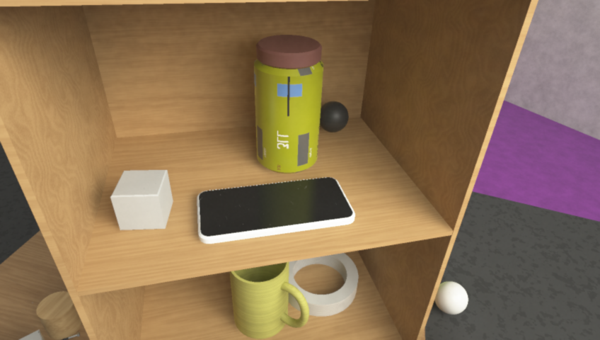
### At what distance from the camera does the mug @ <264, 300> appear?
45.4cm.

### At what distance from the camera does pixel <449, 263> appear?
62.0cm.

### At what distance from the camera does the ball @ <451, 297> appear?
51.9cm.

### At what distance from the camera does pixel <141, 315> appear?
51.2cm.

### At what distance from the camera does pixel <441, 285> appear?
53.8cm.

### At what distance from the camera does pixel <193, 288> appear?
55.4cm.

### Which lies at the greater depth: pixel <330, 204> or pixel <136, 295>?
Pixel <136, 295>.

